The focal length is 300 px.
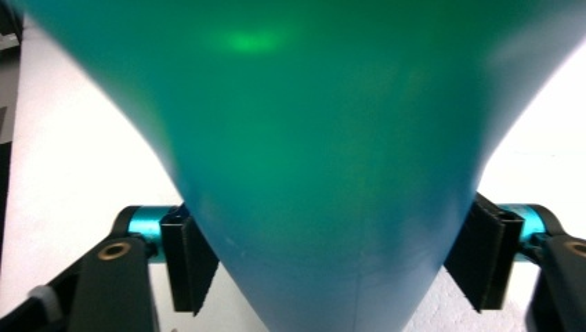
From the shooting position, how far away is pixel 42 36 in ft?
1.18

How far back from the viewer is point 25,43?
35.1 cm

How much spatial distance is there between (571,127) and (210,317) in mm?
248

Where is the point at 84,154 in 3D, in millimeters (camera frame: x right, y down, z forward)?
(-158, -9, 226)

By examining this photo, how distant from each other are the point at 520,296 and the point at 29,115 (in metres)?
0.38

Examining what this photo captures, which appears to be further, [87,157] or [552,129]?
[87,157]

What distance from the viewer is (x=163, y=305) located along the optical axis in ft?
0.50

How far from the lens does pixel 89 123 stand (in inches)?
9.77

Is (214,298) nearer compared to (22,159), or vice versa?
(214,298)

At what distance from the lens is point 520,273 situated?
0.14 metres

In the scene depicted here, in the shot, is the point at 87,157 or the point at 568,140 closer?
the point at 568,140

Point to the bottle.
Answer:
(311, 139)

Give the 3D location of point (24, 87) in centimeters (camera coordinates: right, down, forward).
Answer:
(-26.3, -7.6, 29.3)

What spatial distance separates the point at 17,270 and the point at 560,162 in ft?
1.07

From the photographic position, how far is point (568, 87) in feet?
0.71

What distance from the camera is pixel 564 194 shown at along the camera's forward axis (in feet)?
0.55

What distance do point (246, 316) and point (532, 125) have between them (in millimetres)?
216

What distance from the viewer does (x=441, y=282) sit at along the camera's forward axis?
0.15m
